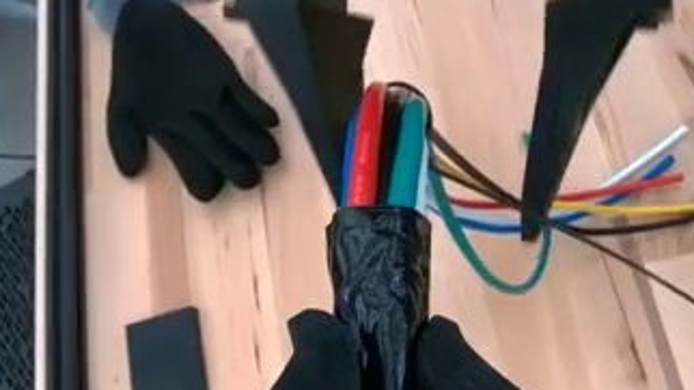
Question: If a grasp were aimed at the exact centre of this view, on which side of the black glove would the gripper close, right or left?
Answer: right

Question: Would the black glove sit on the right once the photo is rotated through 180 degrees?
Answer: yes

